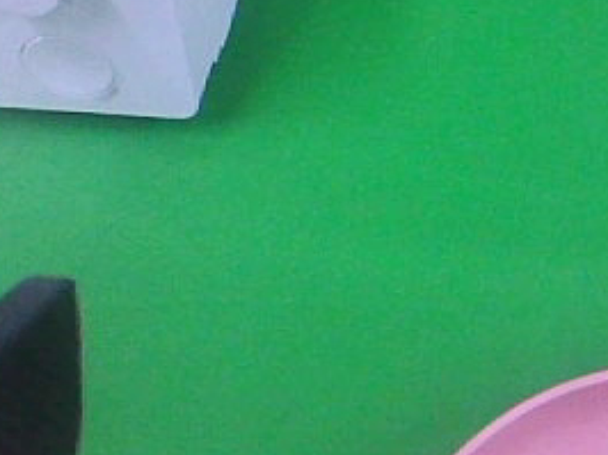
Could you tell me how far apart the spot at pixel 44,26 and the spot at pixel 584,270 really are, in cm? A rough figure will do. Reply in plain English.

They're about 22 centimetres apart.

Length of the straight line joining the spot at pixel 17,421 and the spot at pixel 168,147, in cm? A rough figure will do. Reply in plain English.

Around 38 centimetres.

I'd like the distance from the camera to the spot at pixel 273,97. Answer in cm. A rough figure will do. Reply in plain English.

48 centimetres, roughly.

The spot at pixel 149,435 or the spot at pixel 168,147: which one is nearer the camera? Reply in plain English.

It looks like the spot at pixel 149,435 is nearer.

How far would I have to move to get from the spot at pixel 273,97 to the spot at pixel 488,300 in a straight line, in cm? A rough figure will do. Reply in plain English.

About 13 centimetres.

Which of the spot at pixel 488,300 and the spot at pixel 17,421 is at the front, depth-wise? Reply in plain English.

The spot at pixel 17,421 sits closer.

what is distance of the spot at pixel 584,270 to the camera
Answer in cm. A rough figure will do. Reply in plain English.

Close to 42 centimetres.

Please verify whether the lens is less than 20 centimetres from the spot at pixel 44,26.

Nope.

